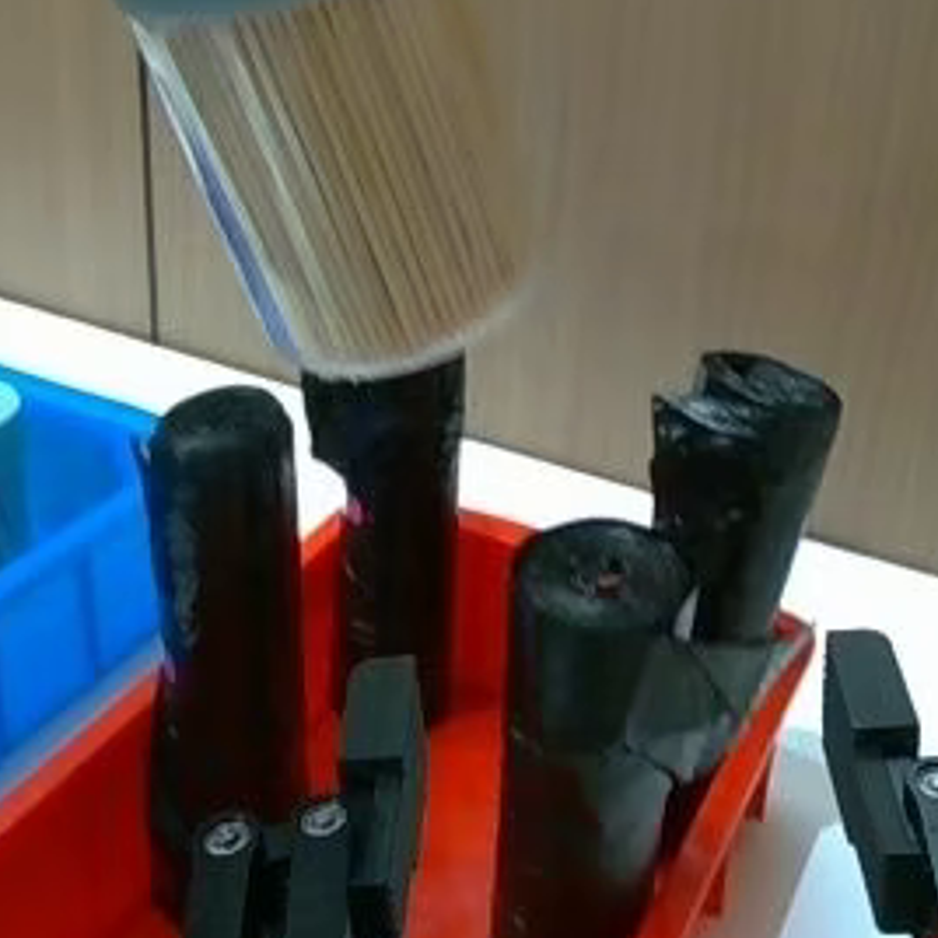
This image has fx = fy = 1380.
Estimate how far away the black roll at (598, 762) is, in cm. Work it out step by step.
Physical size ≈ 3.7 cm
Endpoints: (507, 754), (663, 768)
Size in pixels = √((663 − 507)² + (768 − 754)²) = 157 px
Depth = focal length × physical size ÷ size in pixels = 1380 × 3.7 ÷ 157 = 32.5 cm
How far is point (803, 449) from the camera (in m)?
0.405
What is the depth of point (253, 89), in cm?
17.6
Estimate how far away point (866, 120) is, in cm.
56.2
